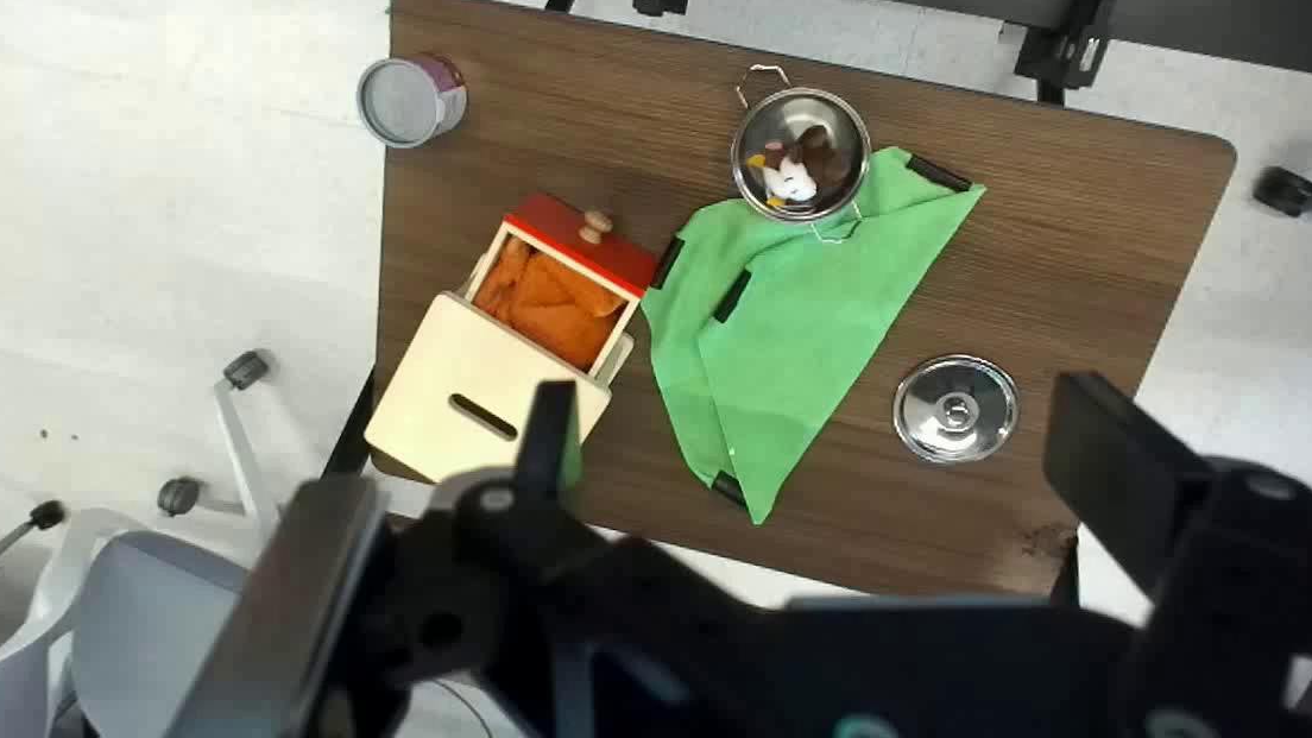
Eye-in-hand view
Would the metal lid appear on the left or right if this photo were shown unmirrored?
=> Right
The box located at [451, 376] lands on which side, right or left, if the image is flipped top-to-bottom?
=> Left
Which half of the photo should I crop off to keep the metal lid, left or right?
=> Left
